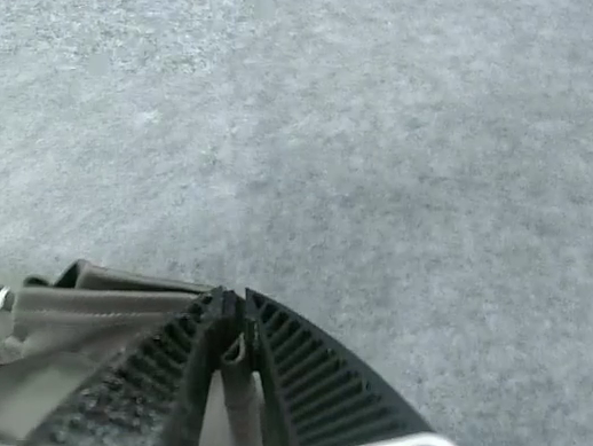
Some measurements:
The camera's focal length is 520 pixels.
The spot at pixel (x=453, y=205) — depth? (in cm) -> Approx. 30.9 cm
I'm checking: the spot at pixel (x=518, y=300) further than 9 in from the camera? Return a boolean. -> True
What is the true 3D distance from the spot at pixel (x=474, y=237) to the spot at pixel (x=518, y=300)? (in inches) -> Approx. 1.6 in
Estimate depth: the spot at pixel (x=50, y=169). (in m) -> Approx. 0.327 m
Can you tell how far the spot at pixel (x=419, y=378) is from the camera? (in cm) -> Approx. 29.0 cm
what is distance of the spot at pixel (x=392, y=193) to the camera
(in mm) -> Approx. 311 mm
